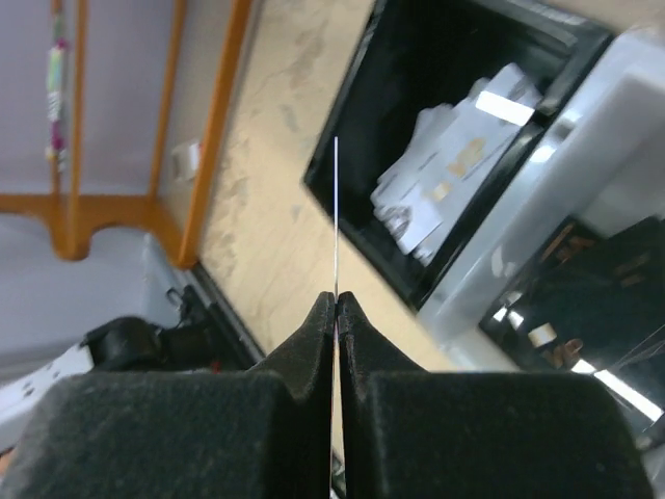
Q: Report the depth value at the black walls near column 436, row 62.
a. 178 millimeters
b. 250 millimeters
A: b. 250 millimeters
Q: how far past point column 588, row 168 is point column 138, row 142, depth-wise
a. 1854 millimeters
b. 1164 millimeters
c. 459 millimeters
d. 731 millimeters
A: c. 459 millimeters
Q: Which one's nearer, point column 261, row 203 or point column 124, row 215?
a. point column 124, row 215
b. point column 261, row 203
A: b. point column 261, row 203
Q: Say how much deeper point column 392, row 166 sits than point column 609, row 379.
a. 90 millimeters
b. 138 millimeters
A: a. 90 millimeters
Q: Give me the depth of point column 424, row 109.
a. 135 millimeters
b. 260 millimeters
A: b. 260 millimeters
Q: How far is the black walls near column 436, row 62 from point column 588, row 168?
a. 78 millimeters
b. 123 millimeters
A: b. 123 millimeters
